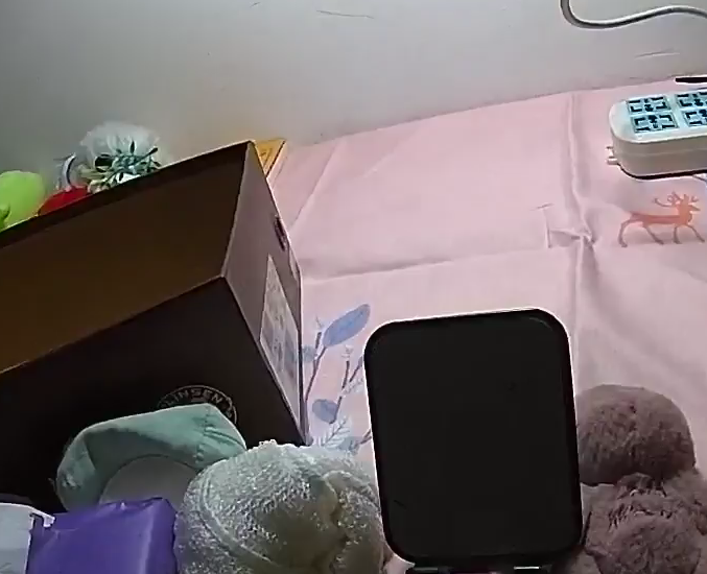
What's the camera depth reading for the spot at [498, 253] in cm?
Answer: Approximately 52.8 centimetres
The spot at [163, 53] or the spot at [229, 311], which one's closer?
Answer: The spot at [229, 311]
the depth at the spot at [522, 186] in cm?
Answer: Approximately 60.4 centimetres
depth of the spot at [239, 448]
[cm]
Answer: Approximately 35.5 centimetres
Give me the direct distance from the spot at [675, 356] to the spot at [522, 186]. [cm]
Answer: Approximately 24.8 centimetres
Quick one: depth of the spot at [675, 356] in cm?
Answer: Approximately 38.8 centimetres
